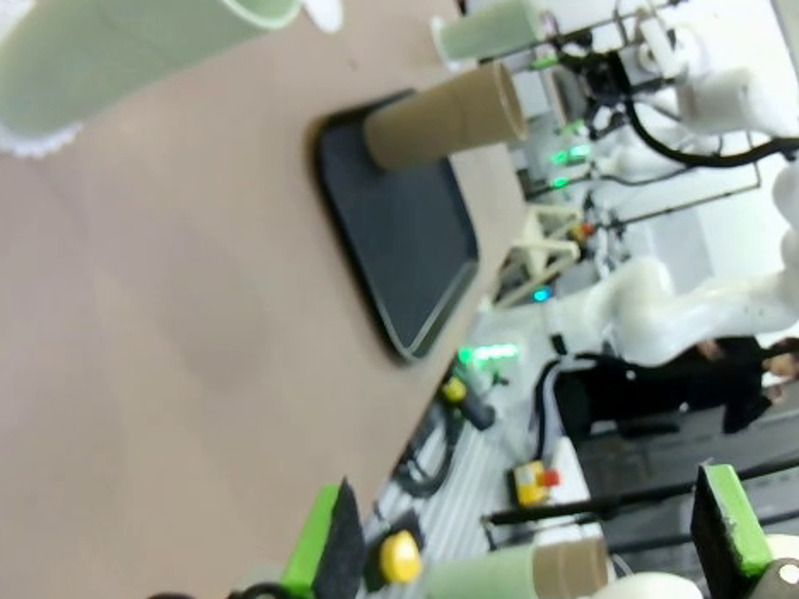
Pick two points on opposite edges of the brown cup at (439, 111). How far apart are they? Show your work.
True span ≈ 7.0 cm
Edges: (432, 87), (452, 152)
Apparent span = sqrt((452 - 432)^2 + (152 - 87)^2) = 68 px
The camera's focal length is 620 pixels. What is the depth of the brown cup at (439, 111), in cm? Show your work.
Depth = focal length * true span / apparent span = 620 * 7.0 / 68 = 63.8 cm
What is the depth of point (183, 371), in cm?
34.5
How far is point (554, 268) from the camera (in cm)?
224.9
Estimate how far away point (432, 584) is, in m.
0.812
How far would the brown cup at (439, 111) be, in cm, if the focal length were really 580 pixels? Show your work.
Depth = focal length * true span / apparent span = 580 * 7.0 / 68 = 59.7 cm
